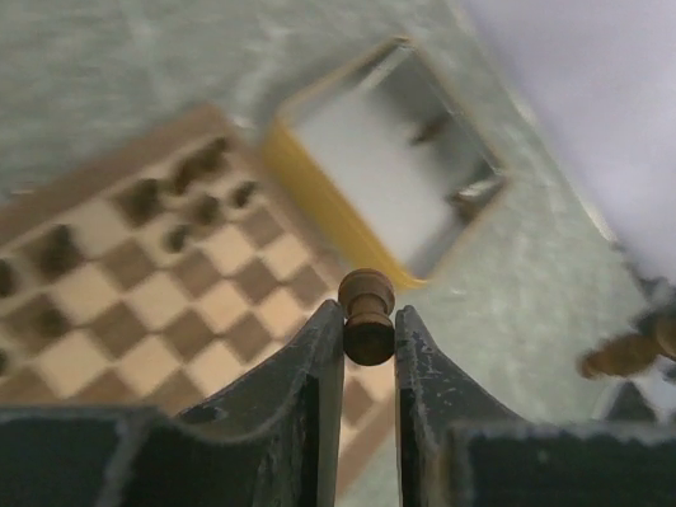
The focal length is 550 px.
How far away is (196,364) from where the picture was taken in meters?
0.371

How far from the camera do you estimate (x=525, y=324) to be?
0.561 metres

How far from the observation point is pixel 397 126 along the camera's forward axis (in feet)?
1.794

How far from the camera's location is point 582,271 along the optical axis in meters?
0.633

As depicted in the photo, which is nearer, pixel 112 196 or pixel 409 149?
pixel 112 196

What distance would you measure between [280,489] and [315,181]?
1.234 ft

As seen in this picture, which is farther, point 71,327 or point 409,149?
point 409,149

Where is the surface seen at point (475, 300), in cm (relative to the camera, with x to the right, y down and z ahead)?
(13.8, 4.7, 53.8)

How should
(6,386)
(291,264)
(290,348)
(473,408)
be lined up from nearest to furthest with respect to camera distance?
(473,408) → (290,348) → (6,386) → (291,264)

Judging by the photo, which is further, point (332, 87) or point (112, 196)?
point (332, 87)

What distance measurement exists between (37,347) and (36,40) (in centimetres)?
22.1

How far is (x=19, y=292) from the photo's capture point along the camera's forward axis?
337mm

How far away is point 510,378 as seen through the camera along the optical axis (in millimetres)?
532

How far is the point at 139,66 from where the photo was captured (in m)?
0.438

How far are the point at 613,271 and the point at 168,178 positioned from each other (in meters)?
0.543

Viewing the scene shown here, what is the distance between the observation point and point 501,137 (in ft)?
2.055

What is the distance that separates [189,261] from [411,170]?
24.7 centimetres

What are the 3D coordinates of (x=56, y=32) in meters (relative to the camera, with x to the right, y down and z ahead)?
(-0.202, -0.160, 0.414)

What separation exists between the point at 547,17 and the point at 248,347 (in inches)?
20.80

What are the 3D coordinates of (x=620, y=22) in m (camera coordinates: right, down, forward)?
(0.318, -0.260, 0.581)

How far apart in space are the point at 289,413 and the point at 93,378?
0.994 ft

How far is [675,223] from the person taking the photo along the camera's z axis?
2.180ft

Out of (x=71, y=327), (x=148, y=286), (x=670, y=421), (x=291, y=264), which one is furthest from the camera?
(x=670, y=421)
